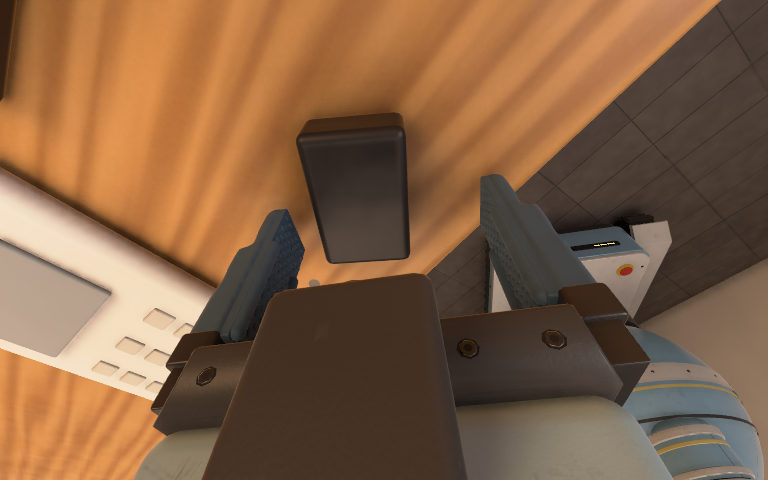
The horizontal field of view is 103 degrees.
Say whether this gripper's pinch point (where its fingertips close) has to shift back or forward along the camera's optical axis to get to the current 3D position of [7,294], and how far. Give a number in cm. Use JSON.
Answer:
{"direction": "forward", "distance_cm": 2.1}

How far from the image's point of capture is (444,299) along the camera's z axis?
4.343 feet

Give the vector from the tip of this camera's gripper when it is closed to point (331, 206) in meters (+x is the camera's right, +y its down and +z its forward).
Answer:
(-0.025, -0.003, -0.018)

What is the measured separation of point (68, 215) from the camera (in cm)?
16.0

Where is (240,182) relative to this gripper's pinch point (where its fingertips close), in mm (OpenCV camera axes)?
(-75, -17, 2)

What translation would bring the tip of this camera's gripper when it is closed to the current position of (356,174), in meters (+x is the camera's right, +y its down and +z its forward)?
(-0.012, -0.015, -0.028)

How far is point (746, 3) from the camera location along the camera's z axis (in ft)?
2.312

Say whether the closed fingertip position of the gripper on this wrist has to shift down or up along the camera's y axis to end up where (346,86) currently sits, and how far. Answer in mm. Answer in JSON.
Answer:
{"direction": "up", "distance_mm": 53}

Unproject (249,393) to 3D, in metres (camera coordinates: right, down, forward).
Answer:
(-0.019, 0.022, 0.043)

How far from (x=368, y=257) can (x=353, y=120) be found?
6.6cm

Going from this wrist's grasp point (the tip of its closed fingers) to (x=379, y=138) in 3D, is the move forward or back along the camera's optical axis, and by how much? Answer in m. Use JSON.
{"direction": "back", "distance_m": 0.037}

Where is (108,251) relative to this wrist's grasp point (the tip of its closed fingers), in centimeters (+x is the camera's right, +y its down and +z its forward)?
(-15.1, 1.9, 1.0)

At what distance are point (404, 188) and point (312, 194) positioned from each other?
41 mm

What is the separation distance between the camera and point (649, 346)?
795 mm

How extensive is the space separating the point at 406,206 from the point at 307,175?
46mm

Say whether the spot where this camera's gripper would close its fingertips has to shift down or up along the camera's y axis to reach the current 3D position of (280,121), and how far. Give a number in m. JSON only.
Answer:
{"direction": "up", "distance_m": 0.042}

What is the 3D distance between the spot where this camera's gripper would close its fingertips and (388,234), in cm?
1.3

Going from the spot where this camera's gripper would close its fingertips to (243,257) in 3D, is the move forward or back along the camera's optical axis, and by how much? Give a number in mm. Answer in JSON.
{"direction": "back", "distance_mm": 33}

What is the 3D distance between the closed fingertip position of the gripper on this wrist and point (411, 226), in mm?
25

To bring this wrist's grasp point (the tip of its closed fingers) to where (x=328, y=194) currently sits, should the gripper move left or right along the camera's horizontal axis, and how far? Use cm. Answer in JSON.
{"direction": "left", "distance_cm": 2.5}
